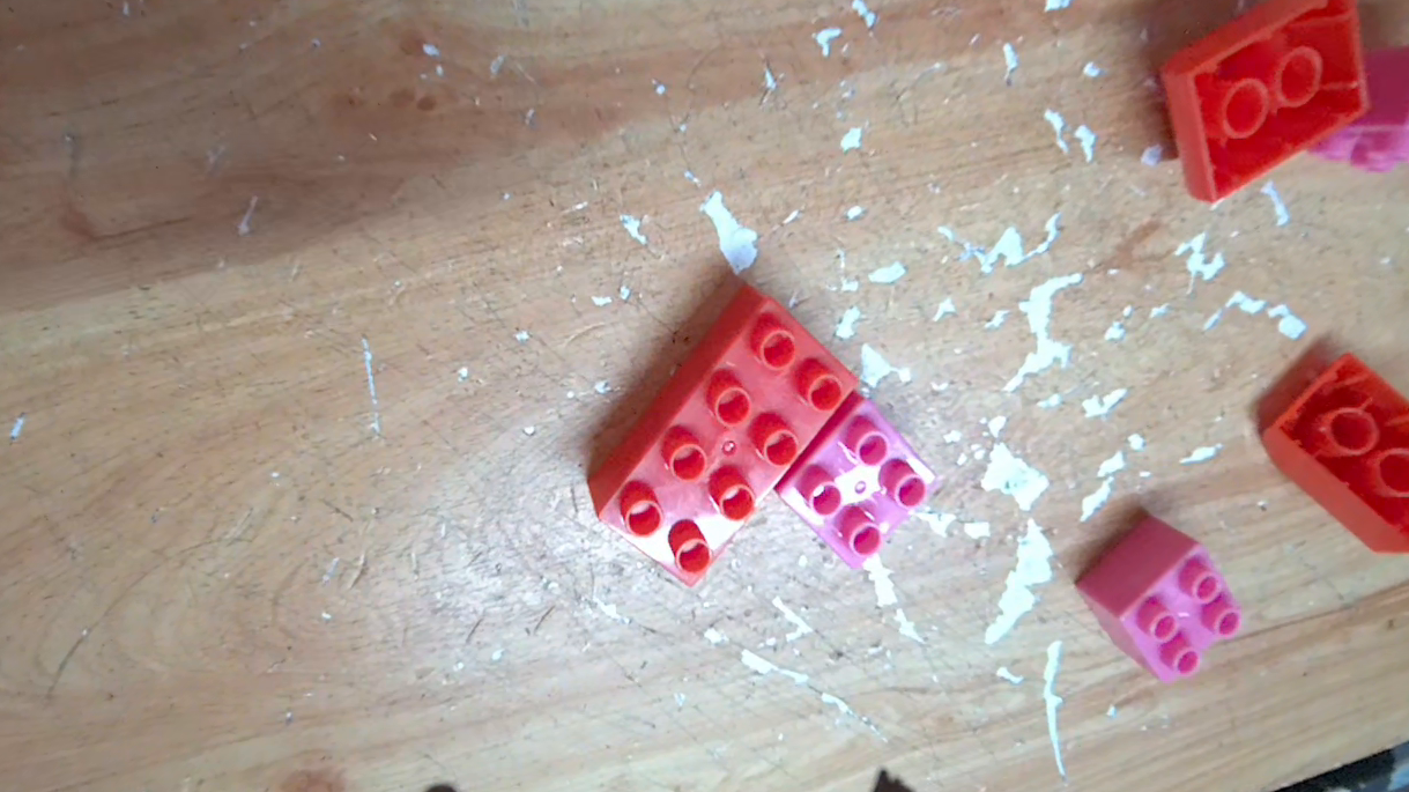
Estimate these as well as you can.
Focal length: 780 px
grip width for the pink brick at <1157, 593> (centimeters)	3
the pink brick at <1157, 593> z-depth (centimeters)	22
